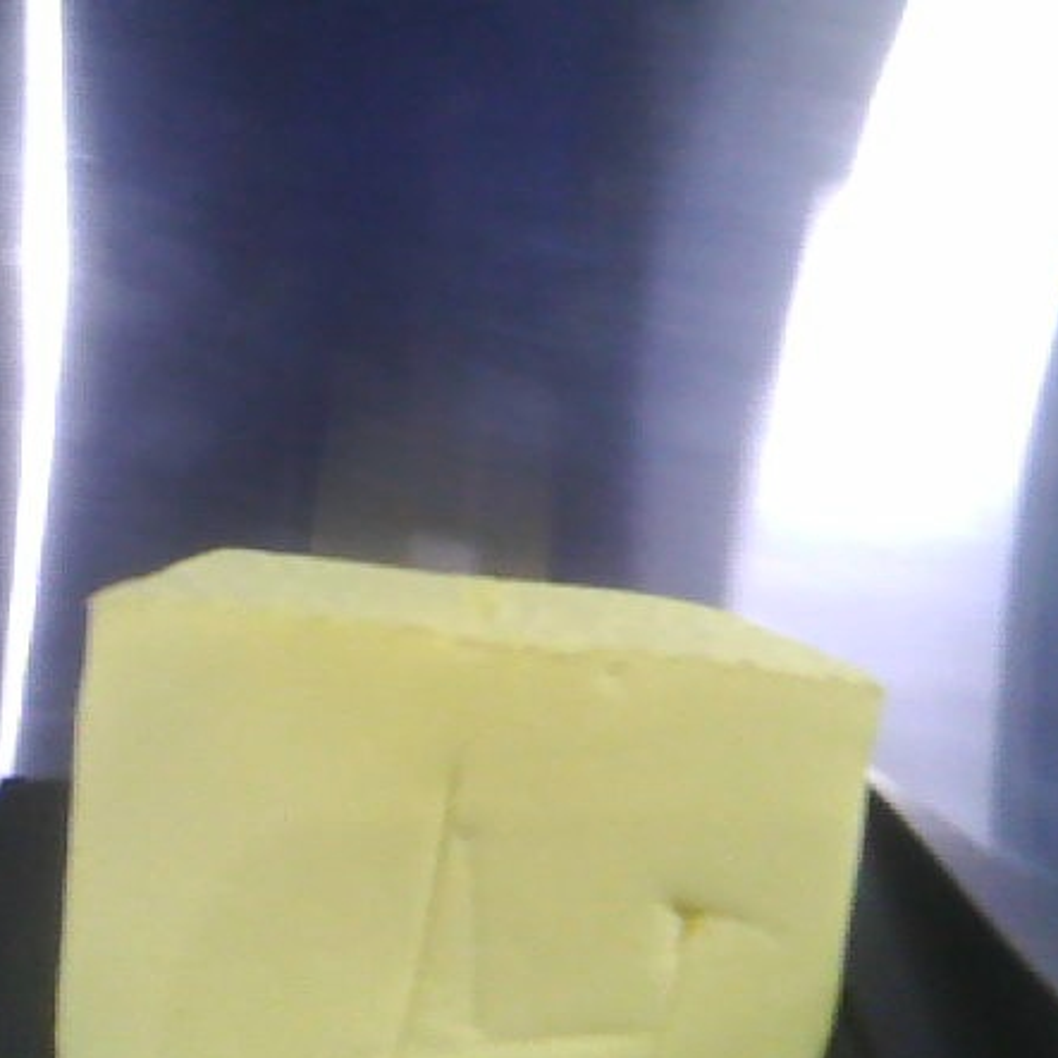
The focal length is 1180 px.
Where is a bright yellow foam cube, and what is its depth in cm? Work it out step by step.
Pixel: (454, 860)
Endpoints: (70, 841), (848, 901)
Size in pixels = √((848 − 70)² + (901 − 841)²) = 780 px
Real size ≈ 5.4 cm
Distance from the camera = focal length × real size / size in pixels = 1180 × 5.4 / 780 = 8.2 cm
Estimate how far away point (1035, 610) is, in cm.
22.0
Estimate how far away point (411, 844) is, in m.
0.078
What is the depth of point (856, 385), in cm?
22.0
